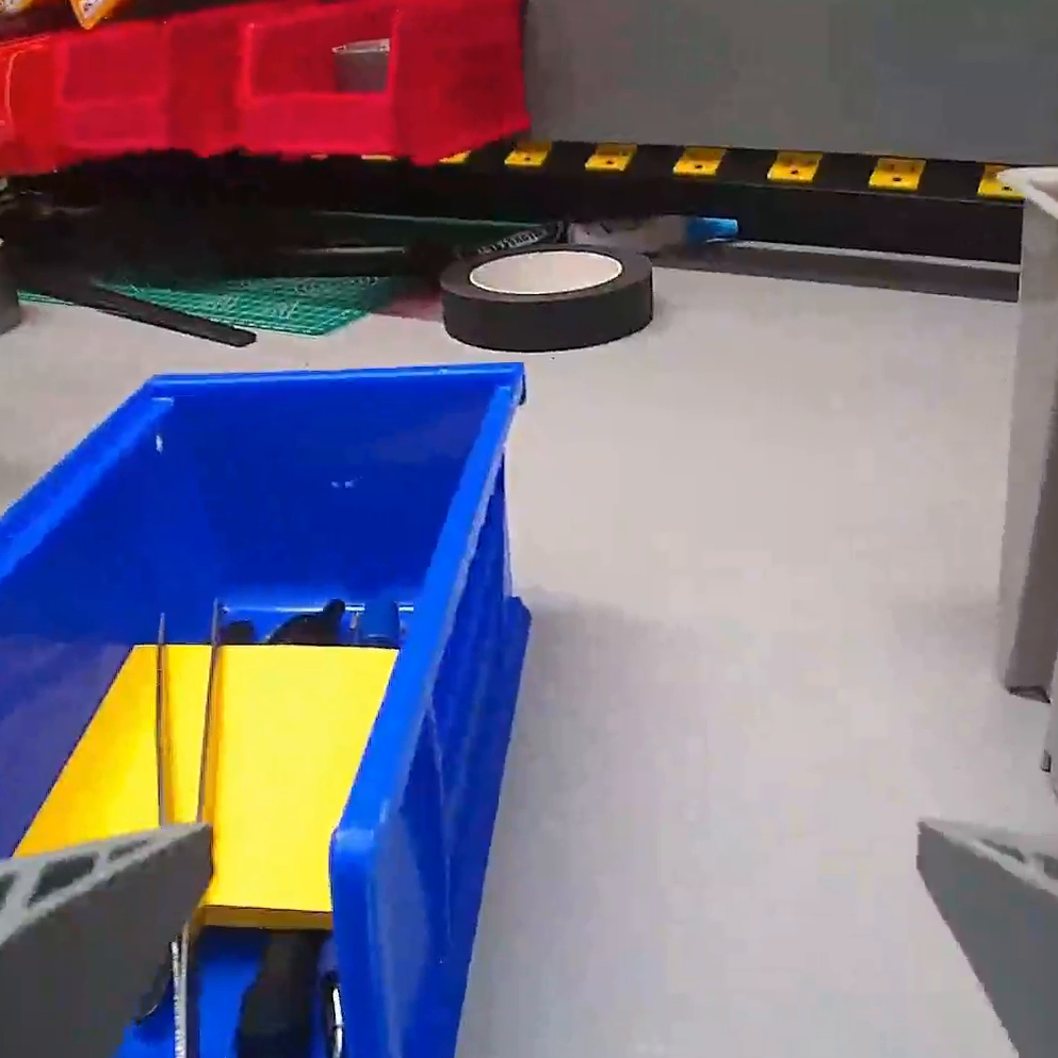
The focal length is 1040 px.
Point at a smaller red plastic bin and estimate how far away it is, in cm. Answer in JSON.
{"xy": [418, 78], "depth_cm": 48.7}
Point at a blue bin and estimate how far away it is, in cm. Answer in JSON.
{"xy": [266, 497], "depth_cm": 29.1}
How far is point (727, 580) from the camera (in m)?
0.318
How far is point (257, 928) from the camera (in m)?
0.192
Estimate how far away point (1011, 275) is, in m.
0.580
